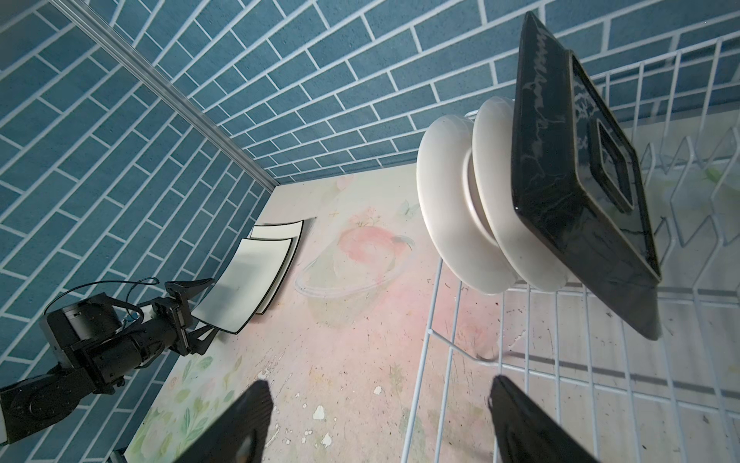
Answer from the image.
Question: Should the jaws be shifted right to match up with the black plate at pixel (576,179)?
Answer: Yes.

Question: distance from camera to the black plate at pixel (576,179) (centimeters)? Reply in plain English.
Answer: Roughly 16.3 cm from the viewpoint.

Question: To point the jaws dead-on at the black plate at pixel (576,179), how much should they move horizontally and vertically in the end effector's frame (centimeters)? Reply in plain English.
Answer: The gripper should go 12.6 cm right and 4.7 cm up.

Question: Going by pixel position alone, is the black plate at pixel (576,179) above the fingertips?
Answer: Yes.

